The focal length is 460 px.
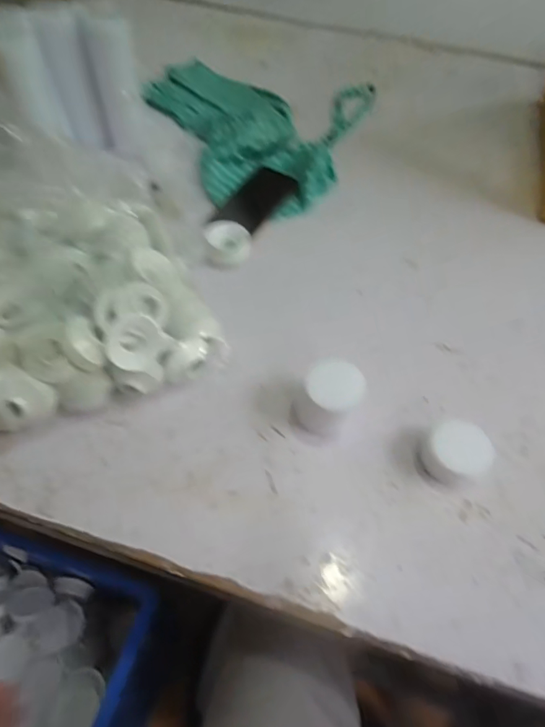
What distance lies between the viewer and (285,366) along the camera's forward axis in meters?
0.549

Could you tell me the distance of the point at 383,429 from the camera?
512mm

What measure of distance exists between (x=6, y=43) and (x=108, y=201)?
0.985 ft

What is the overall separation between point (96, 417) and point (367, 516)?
309mm

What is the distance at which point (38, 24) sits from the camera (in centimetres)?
63.6

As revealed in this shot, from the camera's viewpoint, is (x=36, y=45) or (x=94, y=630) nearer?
(x=36, y=45)

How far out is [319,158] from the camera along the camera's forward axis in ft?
2.296

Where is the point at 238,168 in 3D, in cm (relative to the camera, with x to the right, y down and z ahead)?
(-5.5, -31.5, 74.3)

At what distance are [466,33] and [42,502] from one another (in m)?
1.508

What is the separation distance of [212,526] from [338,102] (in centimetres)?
82.8

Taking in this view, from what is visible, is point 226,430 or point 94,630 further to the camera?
point 94,630

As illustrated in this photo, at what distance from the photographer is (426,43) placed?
3.613 ft

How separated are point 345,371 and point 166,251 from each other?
0.921 feet

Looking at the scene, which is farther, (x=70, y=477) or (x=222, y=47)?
(x=222, y=47)

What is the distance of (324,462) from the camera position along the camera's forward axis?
48.5 cm

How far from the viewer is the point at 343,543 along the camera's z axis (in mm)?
438

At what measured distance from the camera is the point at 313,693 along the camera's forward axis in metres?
0.497

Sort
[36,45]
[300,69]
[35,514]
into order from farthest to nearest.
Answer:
[300,69]
[36,45]
[35,514]

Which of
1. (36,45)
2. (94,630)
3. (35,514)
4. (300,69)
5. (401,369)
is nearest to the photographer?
(35,514)

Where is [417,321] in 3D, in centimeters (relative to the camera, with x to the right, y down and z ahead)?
(18.9, -5.4, 59.8)

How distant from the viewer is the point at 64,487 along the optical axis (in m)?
0.463

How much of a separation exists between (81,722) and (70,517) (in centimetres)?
50.9

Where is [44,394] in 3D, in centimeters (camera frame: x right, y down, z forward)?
(-22.8, 3.1, 46.1)
